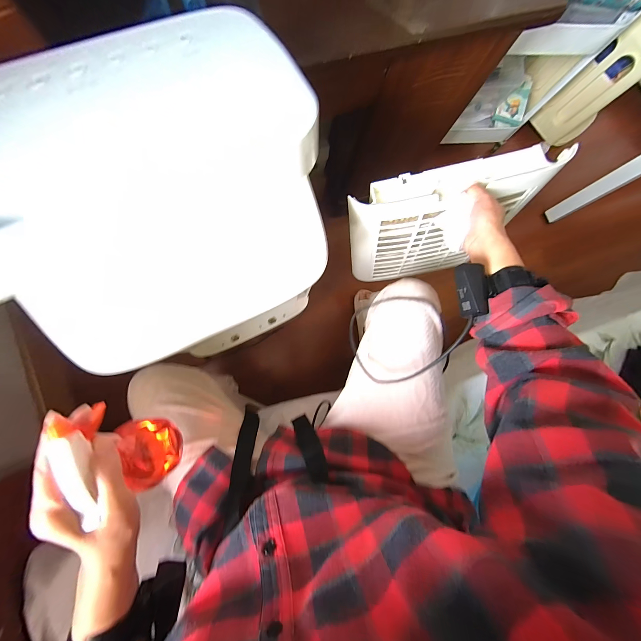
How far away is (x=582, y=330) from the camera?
1.983ft

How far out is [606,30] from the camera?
0.69 m

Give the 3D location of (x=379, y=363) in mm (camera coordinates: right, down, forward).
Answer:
(101, 73, 468)

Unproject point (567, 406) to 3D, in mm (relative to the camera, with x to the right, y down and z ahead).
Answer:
(222, 77, 245)

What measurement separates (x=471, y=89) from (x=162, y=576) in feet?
3.18

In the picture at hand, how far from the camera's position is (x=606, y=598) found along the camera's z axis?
0.13 m

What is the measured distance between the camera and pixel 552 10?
44.3cm

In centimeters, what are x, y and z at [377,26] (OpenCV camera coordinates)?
(8.4, -43.0, 40.1)

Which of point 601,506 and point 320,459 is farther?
point 320,459

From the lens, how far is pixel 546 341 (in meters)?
0.29

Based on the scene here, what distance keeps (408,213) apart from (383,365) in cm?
26.6

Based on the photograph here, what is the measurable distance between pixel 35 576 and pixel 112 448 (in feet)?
1.30

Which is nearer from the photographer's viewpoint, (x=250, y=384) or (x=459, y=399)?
(x=459, y=399)

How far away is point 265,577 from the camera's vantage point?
248mm

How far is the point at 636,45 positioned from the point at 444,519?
54.76 inches

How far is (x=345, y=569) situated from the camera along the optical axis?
0.21 meters

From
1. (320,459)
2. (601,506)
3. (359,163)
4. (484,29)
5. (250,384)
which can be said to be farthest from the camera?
(250,384)

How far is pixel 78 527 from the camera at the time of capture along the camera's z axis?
23.3 cm

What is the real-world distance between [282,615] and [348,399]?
0.962ft

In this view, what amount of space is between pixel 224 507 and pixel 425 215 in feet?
1.84

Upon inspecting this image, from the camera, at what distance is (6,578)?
15.68 inches

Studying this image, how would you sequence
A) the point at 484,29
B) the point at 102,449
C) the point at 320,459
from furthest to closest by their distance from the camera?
the point at 484,29 > the point at 320,459 > the point at 102,449
